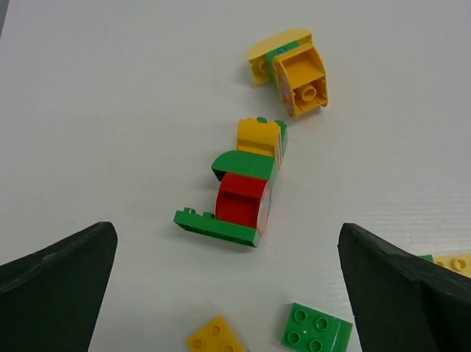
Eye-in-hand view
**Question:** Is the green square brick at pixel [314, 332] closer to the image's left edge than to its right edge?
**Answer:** no

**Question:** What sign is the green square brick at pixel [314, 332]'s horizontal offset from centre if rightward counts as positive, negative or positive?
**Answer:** positive

